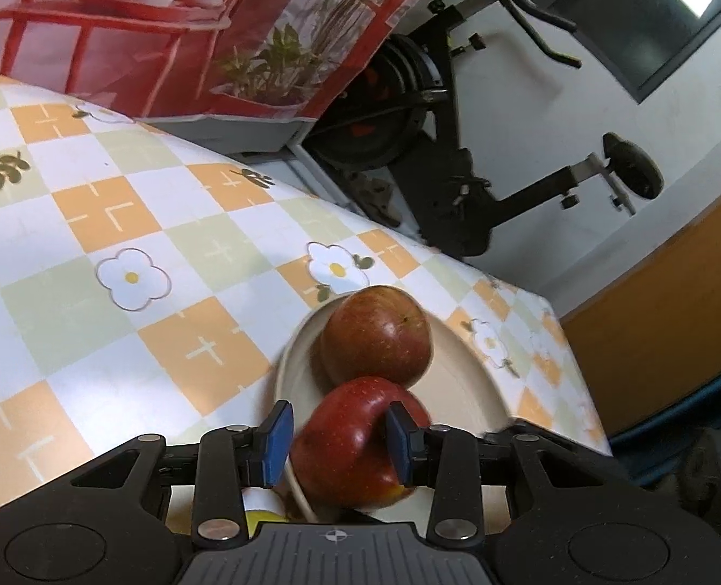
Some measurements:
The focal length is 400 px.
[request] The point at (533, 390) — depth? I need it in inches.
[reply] roughly 15.3 in
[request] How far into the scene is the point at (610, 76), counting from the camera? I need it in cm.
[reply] roughly 98.8 cm
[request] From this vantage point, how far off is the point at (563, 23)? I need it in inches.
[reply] roughly 26.6 in
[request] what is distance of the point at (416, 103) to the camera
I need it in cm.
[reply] roughly 106.4 cm
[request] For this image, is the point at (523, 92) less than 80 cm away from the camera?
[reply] nope
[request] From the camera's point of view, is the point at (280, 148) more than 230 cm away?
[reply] nope
